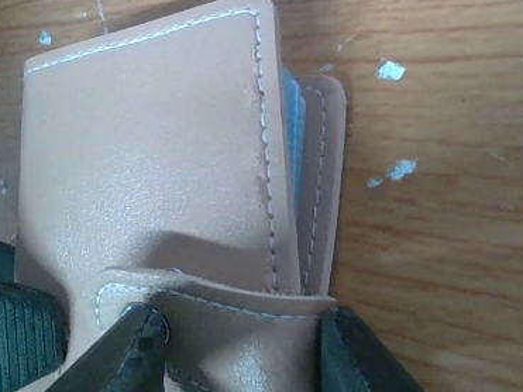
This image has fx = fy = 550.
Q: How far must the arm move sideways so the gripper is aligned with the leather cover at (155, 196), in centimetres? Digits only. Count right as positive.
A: -1.7
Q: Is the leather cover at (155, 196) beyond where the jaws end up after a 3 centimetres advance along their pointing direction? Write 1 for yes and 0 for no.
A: 0
